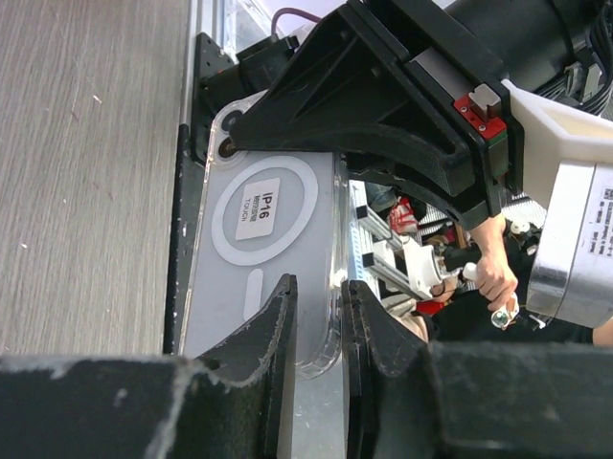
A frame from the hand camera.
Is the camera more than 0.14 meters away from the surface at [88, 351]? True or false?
True
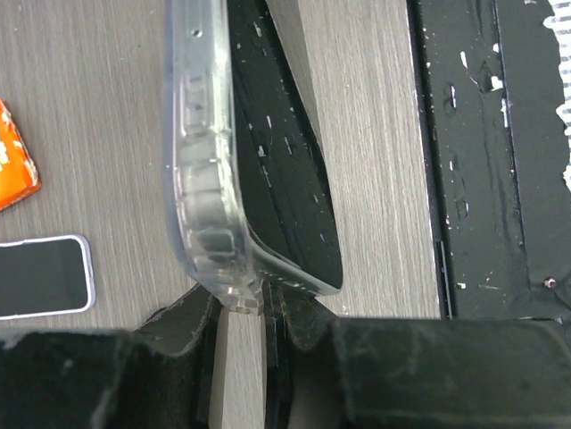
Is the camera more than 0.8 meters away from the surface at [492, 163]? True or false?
False
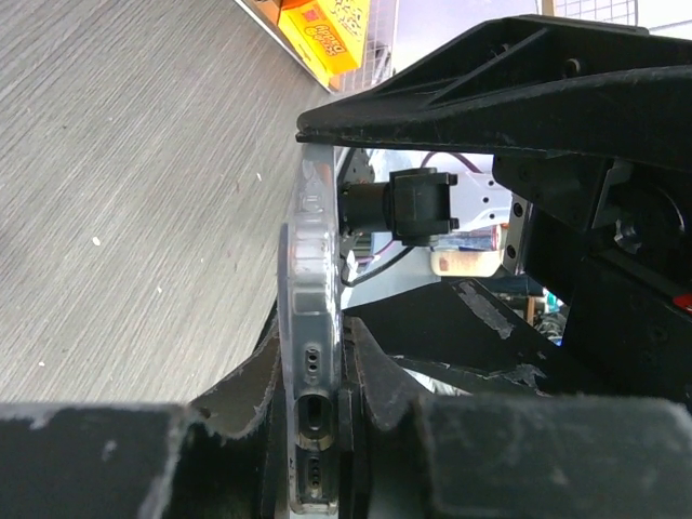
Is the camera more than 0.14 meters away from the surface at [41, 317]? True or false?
True
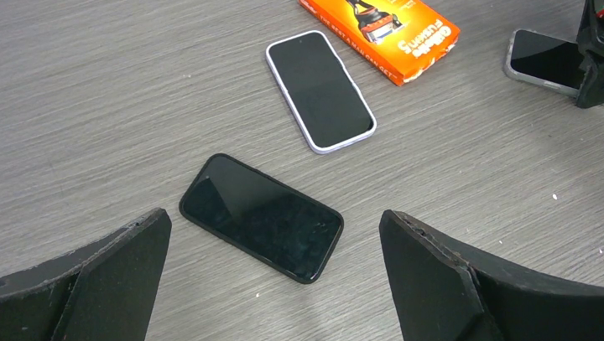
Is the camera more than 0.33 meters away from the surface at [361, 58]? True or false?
True
